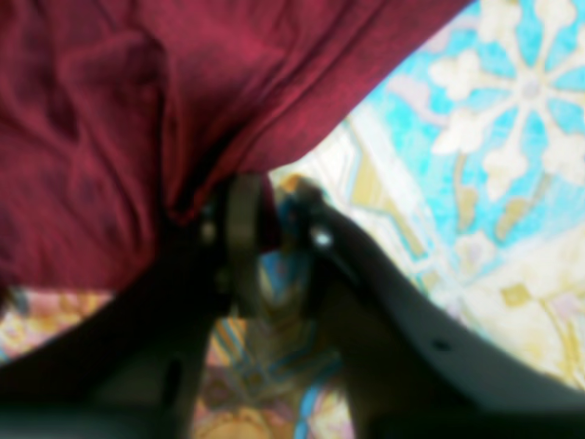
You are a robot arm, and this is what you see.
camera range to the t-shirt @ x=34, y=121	0.106 m
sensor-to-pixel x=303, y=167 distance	0.108 m
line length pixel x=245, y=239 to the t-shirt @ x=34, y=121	0.086 m
